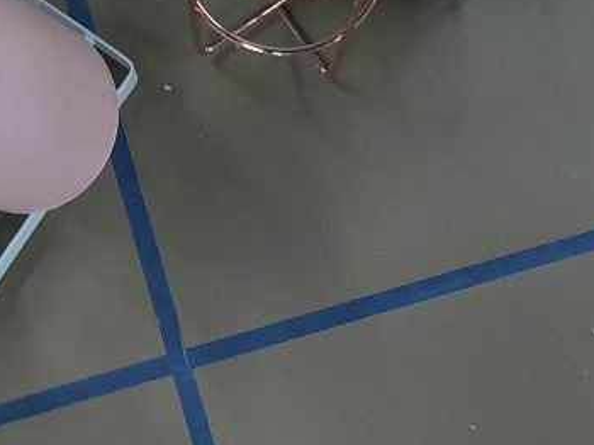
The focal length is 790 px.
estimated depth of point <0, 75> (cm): 24
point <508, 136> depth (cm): 39
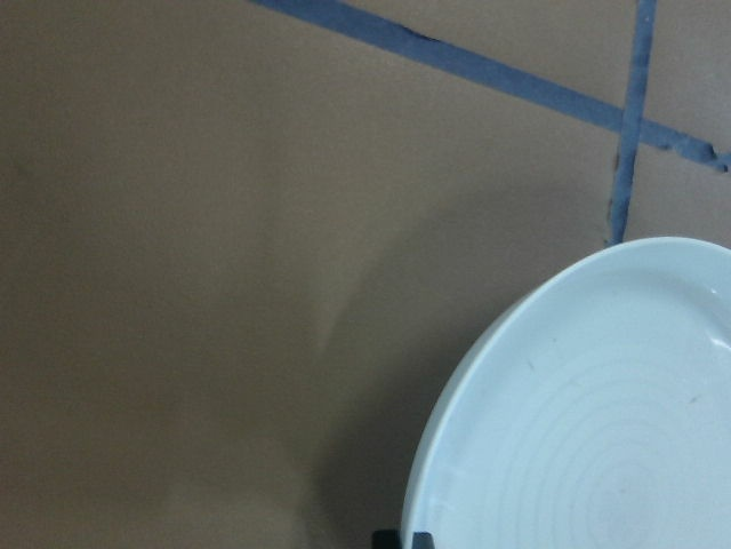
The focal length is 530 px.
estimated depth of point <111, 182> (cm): 14
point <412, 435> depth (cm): 18
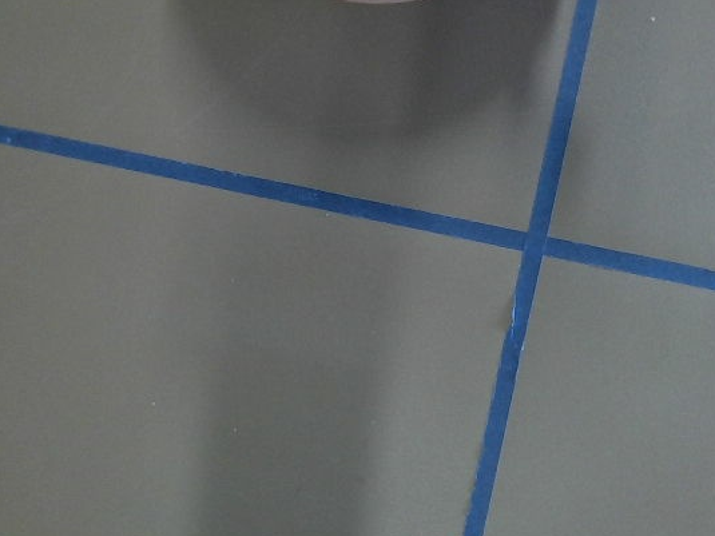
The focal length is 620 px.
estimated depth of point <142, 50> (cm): 34
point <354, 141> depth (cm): 33
